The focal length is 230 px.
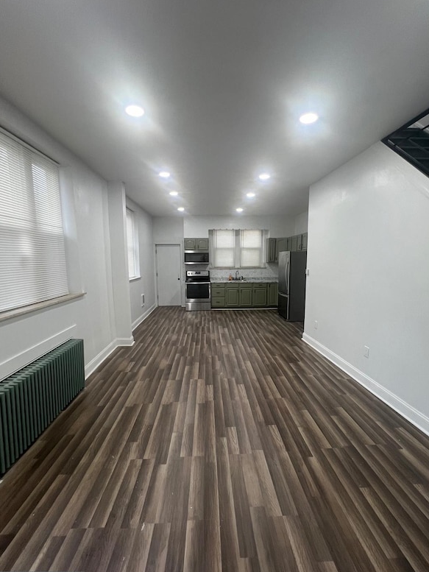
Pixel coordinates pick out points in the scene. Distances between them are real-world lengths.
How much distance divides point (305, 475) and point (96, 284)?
3397mm

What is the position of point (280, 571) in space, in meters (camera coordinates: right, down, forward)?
(0.33, 1.42, 1.12)

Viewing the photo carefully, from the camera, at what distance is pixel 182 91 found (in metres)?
1.88

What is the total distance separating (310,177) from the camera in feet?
12.5

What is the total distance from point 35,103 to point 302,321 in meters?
5.85

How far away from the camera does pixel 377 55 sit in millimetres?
1515

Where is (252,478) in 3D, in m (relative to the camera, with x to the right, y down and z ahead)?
(0.27, 1.37, 1.62)

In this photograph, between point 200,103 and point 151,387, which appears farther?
point 151,387

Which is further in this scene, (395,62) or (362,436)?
(362,436)

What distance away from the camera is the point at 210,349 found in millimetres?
4081

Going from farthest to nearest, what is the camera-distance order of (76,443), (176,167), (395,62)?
(176,167) → (76,443) → (395,62)

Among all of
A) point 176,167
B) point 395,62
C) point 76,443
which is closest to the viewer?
point 395,62

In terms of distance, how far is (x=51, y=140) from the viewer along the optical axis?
2.58 metres

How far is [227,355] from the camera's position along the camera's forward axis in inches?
149

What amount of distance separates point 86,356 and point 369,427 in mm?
3390

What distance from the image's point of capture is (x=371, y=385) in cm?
271

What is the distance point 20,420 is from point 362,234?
3927mm

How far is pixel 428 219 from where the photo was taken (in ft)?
6.88

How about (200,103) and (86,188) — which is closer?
(200,103)

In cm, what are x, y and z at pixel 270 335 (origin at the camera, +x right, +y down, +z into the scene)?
(116, 103, 479)

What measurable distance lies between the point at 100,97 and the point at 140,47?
624 millimetres

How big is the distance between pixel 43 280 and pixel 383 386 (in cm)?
394

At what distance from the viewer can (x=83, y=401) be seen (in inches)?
102
